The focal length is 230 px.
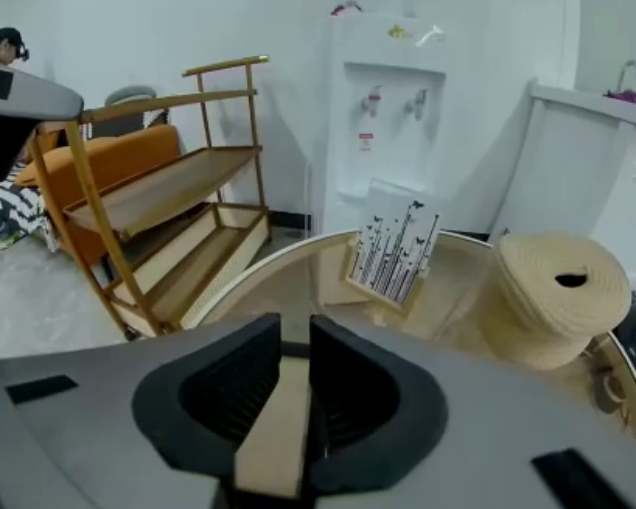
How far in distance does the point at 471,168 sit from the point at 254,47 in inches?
40.44

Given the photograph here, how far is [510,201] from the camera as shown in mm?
865

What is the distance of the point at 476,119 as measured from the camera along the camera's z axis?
72.6cm

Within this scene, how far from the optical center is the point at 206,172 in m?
0.64

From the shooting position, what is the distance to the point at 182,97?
0.40 metres

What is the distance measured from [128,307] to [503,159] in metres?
1.44

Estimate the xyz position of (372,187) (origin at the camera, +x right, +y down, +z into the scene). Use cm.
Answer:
(6.7, -7.9, 27.3)

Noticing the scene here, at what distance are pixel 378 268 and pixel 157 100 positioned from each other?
1.646 ft

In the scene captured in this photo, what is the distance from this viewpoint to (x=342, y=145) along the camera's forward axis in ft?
1.61

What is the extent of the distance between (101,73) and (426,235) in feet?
5.66

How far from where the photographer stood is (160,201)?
1.573 feet

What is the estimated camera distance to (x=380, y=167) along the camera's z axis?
553 mm

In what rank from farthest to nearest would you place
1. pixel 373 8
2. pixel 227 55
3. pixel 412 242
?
pixel 227 55 → pixel 373 8 → pixel 412 242

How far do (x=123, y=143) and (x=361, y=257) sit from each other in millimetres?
987

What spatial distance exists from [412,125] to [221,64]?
731mm

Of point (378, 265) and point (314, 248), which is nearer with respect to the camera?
point (378, 265)

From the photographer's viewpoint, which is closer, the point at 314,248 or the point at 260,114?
the point at 314,248

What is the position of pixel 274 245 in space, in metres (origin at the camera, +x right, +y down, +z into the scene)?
(-0.200, -0.040, 1.078)

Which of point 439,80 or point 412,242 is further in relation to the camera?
point 439,80

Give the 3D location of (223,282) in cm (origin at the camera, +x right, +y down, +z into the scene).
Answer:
(-30.2, 9.8, 73.3)

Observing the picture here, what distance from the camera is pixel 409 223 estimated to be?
0.26m

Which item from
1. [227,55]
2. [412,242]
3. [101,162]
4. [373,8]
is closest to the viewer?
[412,242]

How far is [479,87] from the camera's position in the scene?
0.65 metres
